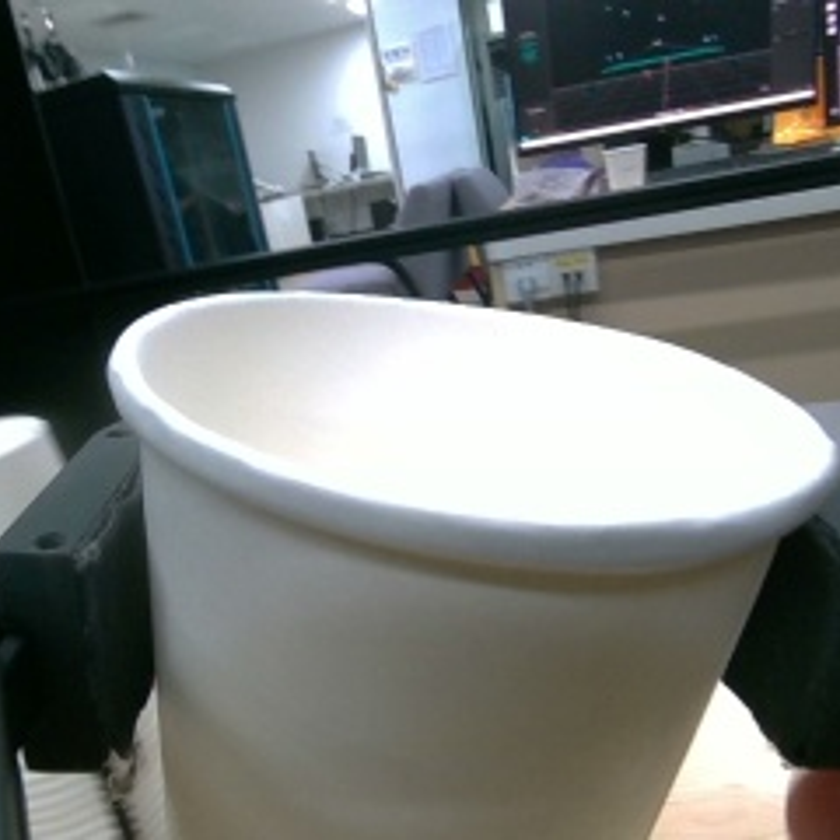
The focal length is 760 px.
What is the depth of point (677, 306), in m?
1.397
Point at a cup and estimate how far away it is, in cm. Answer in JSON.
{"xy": [407, 516], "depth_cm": 5.0}
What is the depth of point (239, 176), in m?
1.871
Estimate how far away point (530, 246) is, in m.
1.417
